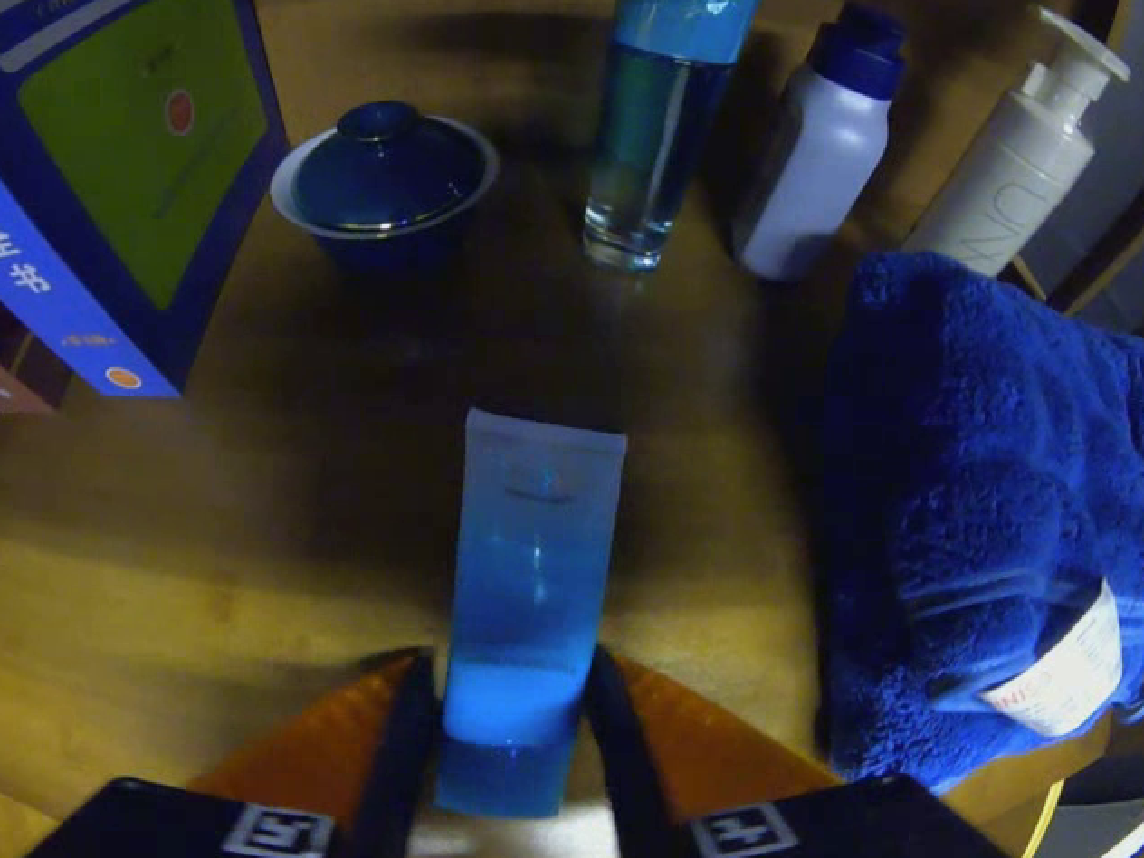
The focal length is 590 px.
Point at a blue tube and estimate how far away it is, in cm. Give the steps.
Location: (509, 706)
Opposite edges: (454, 608), (597, 628)
Size in pixels = sqrt((597 - 454)^2 + (628 - 608)^2) = 144 px
Actual size ≈ 3.1 cm
Distance = focal length * actual size / size in pixels = 590 * 3.1 / 144 = 12.7 cm
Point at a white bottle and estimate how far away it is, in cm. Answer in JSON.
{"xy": [831, 136], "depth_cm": 14.0}
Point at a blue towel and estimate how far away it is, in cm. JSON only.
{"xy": [1007, 435], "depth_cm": 9.8}
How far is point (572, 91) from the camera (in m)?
0.21
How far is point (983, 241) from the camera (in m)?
0.17
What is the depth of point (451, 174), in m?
0.17
